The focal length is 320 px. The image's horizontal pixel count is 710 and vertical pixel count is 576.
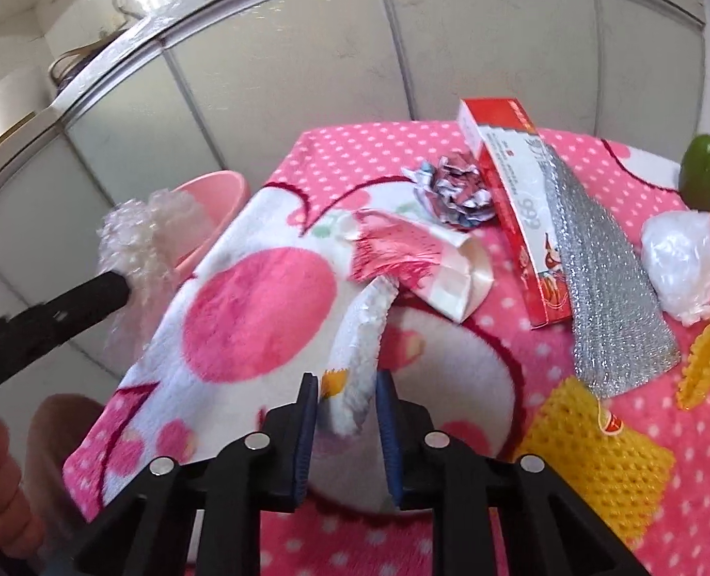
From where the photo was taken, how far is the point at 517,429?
11.6 cm

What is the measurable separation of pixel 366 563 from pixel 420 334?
0.113 meters

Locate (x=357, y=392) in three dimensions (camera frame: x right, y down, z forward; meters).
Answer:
(0.001, 0.038, 0.113)

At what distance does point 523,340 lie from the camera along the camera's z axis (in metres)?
0.143

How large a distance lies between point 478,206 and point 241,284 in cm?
16.4

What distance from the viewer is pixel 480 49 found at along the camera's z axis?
0.385 metres

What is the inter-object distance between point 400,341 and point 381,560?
0.350 ft

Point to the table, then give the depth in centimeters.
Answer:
[465,355], 14.7 centimeters

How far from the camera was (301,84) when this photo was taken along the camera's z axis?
0.463m

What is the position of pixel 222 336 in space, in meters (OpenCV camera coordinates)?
(-0.083, 0.031, 0.187)

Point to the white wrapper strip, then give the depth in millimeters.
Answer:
[360, 341], 129 millimeters

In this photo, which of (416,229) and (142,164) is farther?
(142,164)

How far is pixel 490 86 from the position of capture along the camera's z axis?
435 millimetres

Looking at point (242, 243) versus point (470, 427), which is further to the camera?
point (242, 243)

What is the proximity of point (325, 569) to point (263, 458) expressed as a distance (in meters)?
0.078

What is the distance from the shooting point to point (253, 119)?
512mm

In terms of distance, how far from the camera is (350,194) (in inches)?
9.99

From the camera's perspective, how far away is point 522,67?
0.394 m
